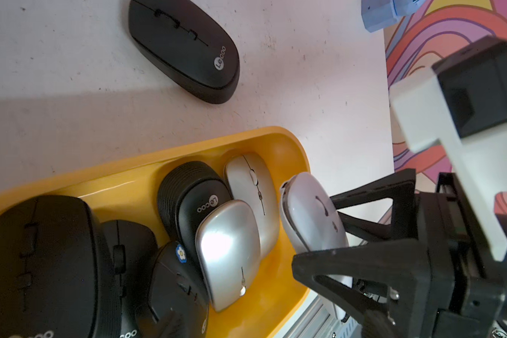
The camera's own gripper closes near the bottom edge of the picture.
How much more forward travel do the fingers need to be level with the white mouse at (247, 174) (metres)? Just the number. 0.163
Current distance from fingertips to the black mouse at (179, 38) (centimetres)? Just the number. 19.5
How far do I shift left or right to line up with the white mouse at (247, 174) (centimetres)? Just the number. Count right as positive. -2.4
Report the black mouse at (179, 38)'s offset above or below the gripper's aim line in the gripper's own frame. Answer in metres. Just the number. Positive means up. 0.094
